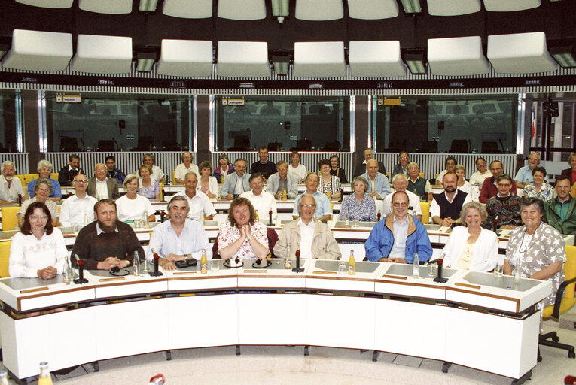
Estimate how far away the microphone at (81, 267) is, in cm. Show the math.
Edges: (77, 254), (77, 284)
Actual span across the line of sight ~ 24.6 cm
Span in the image = 284 - 254 = 30 px
Focal length ~ 540 px
Distance = focal length * actual span / span in the image = 540 * 24.6 / 30 = 442.8 cm
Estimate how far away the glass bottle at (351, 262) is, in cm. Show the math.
Edges: (352, 249), (351, 274)
Actual span across the line of sight ~ 22.3 cm
Span in the image = sqrt((352 - 351)**2 + (274 - 249)**2) = 25 px
Distance = focal length * actual span / span in the image = 540 * 22.3 / 25 = 481.7 cm
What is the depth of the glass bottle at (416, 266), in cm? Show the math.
Edges: (417, 253), (415, 278)
Actual span across the line of sight ~ 22.2 cm
Span in the image = sqrt((417 - 415)**2 + (278 - 253)**2) = 25 px
Distance = focal length * actual span / span in the image = 540 * 22.2 / 25 = 479.5 cm
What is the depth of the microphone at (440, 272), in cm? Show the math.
Edges: (442, 258), (438, 283)
Actual span across the line of sight ~ 20.8 cm
Span in the image = sqrt((442 - 438)**2 + (283 - 258)**2) = 25 px
Distance = focal length * actual span / span in the image = 540 * 20.8 / 25 = 449.3 cm
